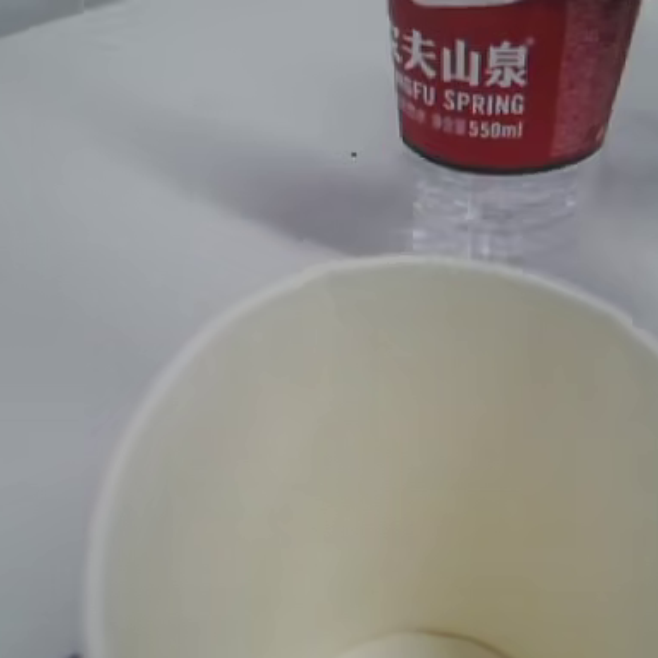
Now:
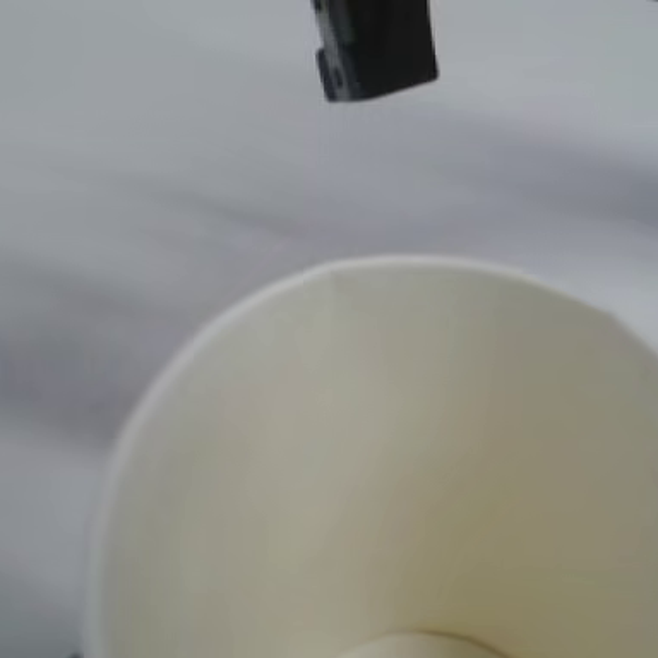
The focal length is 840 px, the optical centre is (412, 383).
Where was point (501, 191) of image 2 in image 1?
out of view
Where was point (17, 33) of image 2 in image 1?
out of view
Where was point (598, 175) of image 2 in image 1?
out of view
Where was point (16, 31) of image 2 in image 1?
out of view
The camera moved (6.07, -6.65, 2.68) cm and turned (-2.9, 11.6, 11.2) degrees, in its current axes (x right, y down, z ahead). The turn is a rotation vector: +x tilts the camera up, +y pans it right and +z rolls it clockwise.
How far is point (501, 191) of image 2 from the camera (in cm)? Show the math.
In image 1: out of view, so can't triangulate
Depth ~ 37.7 cm
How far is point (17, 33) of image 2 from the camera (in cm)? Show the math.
In image 1: out of view, so can't triangulate
Depth ~ 45.5 cm
